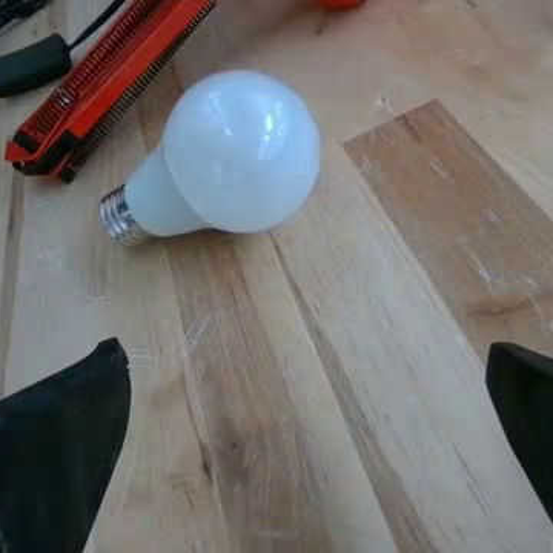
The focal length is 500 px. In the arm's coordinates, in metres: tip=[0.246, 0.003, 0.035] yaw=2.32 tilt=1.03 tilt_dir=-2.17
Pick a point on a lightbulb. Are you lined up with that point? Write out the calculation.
Lightbulb: pixel (225, 177)
Where the gripper would land if lowered straight down: (356, 433)
Error right in the image ≈ -0.027 m
Error up in the image ≈ 0.074 m
Image right, in the arm's axes = (cos(yaw), sin(yaw)) = (cos(2.32), sin(2.32)) = (-0.681, 0.732)
Image up, in the arm's axes = (-sin(yaw), cos(yaw)) = (-0.732, -0.681)
Move = error right × image right + error up × image up = -0.027 × (-0.681, 0.732) + 0.074 × (-0.732, -0.681) = (-0.036, -0.070) m
Goal = tip + move = (0.246, 0.003) + (-0.036, -0.070) = (0.210, -0.067) m
Length of the move = √((-0.036)² + (-0.070)²) = 0.079 m
Lined up (within 0.02 m)? 0.079 ≥ 0.02, so no
